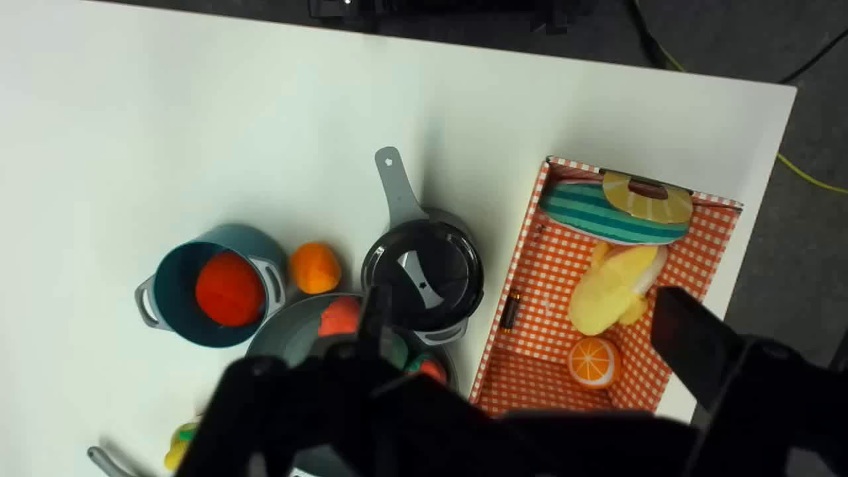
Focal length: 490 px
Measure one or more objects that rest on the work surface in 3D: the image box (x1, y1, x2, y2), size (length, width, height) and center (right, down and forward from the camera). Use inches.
- orange fruit toy: [290, 242, 341, 295]; [2.1, 1.8, 1.7]; [-4.5, 1.1, 20.8] in
- orange fruit toy: [568, 337, 621, 389]; [2.0, 1.7, 2.3]; [7.3, 5.1, 21.2] in

